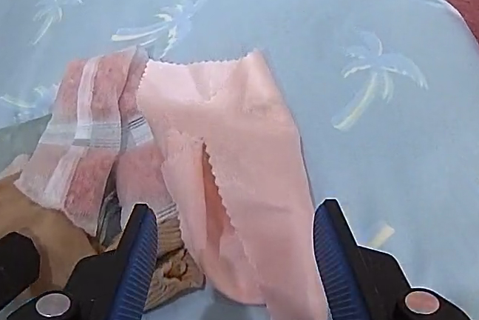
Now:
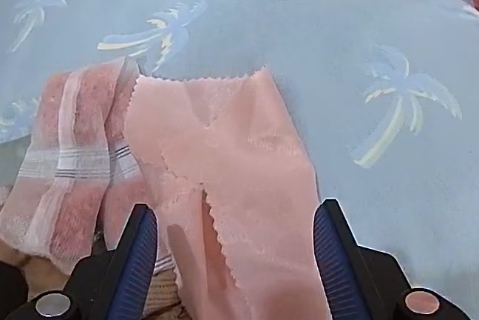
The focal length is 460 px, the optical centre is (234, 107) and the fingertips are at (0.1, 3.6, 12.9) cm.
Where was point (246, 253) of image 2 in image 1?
[240, 197]
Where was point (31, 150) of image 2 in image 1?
[51, 124]
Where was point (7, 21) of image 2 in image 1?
[26, 19]
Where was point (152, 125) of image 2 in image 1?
[160, 100]
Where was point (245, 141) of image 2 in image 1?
[239, 110]
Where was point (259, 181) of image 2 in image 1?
[252, 142]
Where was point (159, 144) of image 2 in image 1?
[166, 114]
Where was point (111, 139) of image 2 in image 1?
[124, 113]
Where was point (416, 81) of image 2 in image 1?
[388, 59]
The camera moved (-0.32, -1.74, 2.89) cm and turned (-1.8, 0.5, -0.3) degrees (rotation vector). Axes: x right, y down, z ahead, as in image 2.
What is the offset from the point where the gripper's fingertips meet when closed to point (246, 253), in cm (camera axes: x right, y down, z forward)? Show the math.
In image 1: (240, 197)
Lens distortion: small
Without the rotation = (240, 197) rotated by (1.8, -0.5, 0.3) degrees = (236, 182)
Disparity in y = 182 - 253 = -71 px
Pixels from centre = 182 - 107 = 75 px
Depth = (focal length · move down - pixels from centre · move ahead) / disparity = (460 · (-1.74) - 75 · 2.89) / (-71) = (-800.4 - 216.75) / (-71) = -1017.15 / (-71) = 14.3 cm
Right of the camera = (x - centre x) · depth / focal length = (246 - 234) · 14.3 / 460 = 0.4 cm
Down from the camera = (y - centre y) · depth / focal length = (253 - 107) · 14.3 / 460 = 4.5 cm
Offset = (right, down, depth) - fingertips = (0.4, 4.5, 14.3) - (0.1, 3.6, 12.9) = (0.3, 0.9, 1.4) cm
If I closed now, would that point be between the fingertips? maybe
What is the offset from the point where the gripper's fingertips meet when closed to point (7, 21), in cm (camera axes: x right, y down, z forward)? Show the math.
In image 1: (26, 19)
Lens distortion: noticeable, but triangulation still works here
Without the rotation = (26, 19) rotated by (1.8, -0.5, 0.3) degrees = (20, 2)
Disparity in y = 2 - 21 = -19 px
Pixels from centre = 2 - 107 = -105 px
Depth = (focal length · move down - pixels from centre · move ahead) / disparity = (460 · (-1.74) - (-105) · 2.89) / (-19) = (-800.4 - (-303.45)) / (-19) = -496.95 / (-19) = 26.2 cm
Right of the camera ≈ -14.4 cm
Down from the camera ≈ -5.4 cm
Offset = (right, down, depth) - fingertips = (-14.4, -5.4, 26.2) - (0.1, 3.6, 12.9) = (-14.5, -9.0, 13.3) cm
If I closed now, would that point be between the fingertips? no
